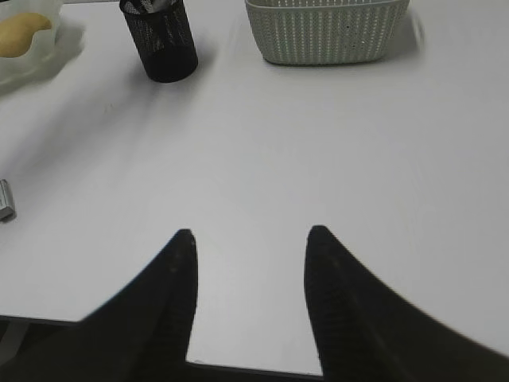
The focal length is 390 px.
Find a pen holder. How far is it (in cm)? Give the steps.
Pixel: (162, 40)
Edge pixels: (135, 44), (189, 30)
Apparent span = sqrt((189 - 135)^2 + (44 - 30)^2) = 56 px
Physical span: about 7.0 cm
Depth = focal length * physical span / apparent span = 390 * 7.0 / 56 = 48.8 cm
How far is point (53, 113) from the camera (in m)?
0.514
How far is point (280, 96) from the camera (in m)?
0.481
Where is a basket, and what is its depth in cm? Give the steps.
Pixel: (326, 32)
Edge pixels: (252, 33), (393, 33)
Apparent span = 393 - 252 = 141 px
Physical span: about 16.7 cm
Depth = focal length * physical span / apparent span = 390 * 16.7 / 141 = 46.2 cm
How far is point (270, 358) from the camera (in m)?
0.306
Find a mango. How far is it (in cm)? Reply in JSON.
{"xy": [20, 32], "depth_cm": 56.7}
